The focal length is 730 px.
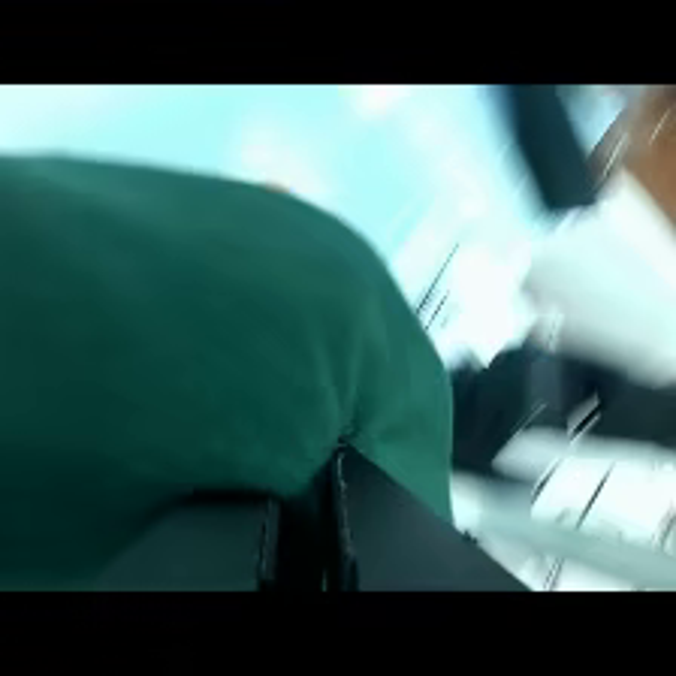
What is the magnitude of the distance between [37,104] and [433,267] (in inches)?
14.54

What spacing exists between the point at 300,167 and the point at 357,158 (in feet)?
0.236

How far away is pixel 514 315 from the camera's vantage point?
0.757m

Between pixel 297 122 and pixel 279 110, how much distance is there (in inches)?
0.70

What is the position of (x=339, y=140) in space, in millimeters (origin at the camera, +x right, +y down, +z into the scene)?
(21, -181, 627)

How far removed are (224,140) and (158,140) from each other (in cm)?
6.1

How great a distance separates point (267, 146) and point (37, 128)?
18.9 centimetres

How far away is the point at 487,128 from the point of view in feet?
2.604

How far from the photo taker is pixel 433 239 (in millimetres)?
688

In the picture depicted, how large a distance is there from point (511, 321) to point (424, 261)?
140mm

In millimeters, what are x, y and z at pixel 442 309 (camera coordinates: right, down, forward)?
(118, -38, 674)

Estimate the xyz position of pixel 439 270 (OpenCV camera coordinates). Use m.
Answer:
(0.117, -0.075, 0.685)

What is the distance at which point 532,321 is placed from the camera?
780 millimetres

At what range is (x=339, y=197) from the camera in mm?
611

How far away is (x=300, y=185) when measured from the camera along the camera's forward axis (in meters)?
0.585

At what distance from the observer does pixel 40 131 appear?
45.1cm

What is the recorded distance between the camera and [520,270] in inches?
30.83

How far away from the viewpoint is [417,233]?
26.58 inches
